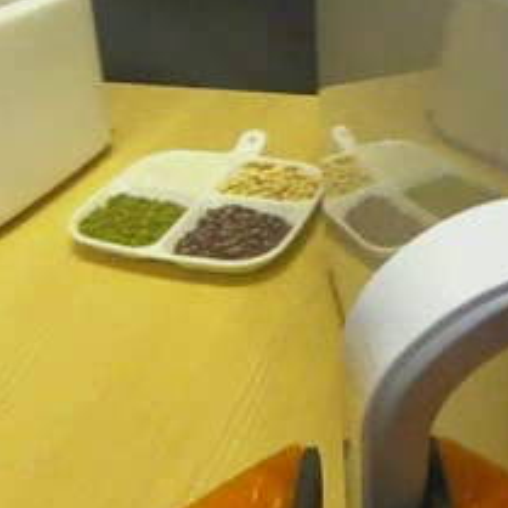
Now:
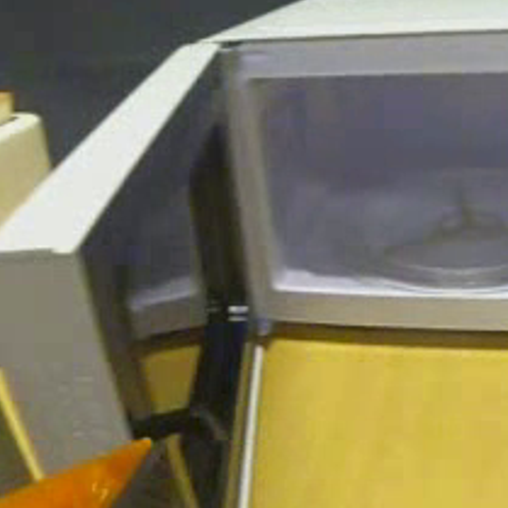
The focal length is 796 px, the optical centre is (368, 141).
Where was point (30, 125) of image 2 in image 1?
out of view
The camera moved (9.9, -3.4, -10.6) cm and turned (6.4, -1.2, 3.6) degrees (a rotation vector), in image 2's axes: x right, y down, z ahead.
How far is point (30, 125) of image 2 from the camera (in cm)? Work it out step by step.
In image 1: out of view, so can't triangulate
Depth ≈ 69.9 cm
